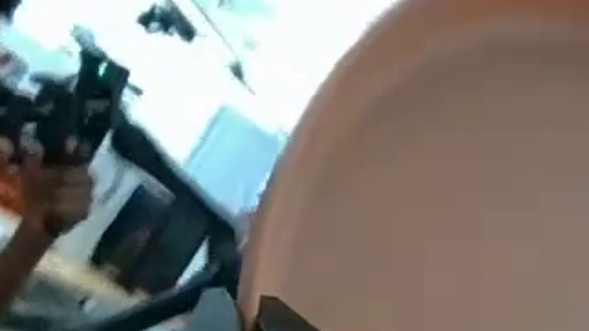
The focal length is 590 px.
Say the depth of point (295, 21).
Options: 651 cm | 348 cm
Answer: 348 cm
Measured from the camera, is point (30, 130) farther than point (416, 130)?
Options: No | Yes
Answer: Yes
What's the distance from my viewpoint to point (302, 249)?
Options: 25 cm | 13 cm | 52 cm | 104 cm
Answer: 13 cm
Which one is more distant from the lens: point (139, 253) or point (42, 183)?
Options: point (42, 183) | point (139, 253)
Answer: point (139, 253)
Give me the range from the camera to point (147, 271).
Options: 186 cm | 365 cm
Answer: 186 cm
